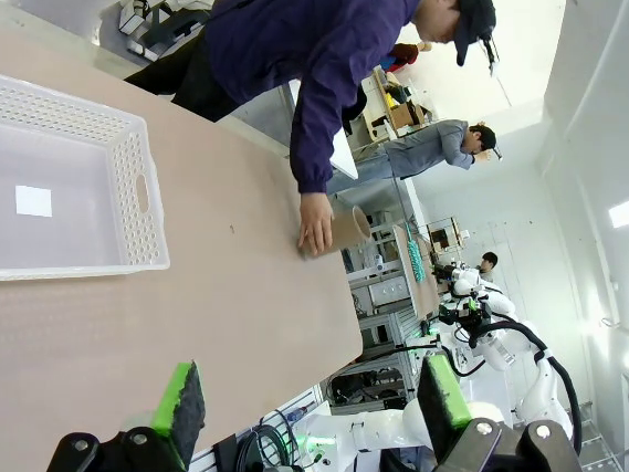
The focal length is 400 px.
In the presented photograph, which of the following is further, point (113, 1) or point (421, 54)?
point (421, 54)

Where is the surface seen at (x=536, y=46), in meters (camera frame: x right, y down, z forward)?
(2.459, -2.083, 3.601)

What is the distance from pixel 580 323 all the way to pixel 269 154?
5.006 metres

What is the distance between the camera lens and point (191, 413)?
0.118 meters

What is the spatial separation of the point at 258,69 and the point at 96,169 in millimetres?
707

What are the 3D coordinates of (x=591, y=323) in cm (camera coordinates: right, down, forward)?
(339.5, 103.8, 398.7)

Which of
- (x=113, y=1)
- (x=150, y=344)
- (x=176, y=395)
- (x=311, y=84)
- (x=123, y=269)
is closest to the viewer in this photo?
(x=176, y=395)

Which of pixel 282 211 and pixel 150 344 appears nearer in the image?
pixel 150 344

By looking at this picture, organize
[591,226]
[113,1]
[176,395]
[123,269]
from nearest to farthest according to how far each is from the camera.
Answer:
[176,395] → [123,269] → [113,1] → [591,226]

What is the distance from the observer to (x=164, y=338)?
0.509 metres

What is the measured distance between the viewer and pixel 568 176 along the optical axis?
403.6cm

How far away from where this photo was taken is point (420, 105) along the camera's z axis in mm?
4853

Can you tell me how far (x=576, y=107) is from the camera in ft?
11.156

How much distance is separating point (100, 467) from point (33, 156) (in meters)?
0.445

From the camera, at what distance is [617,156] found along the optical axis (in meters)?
2.827

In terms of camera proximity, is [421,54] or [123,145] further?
[421,54]

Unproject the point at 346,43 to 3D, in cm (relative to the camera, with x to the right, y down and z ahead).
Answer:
(7.6, -43.8, 84.2)

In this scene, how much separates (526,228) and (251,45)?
4.663 meters

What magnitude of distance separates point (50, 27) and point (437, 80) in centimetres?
428.0

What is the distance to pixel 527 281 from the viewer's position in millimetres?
4623

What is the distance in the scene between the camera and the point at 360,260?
3.890m

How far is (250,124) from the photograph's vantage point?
9.663 ft

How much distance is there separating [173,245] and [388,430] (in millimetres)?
768
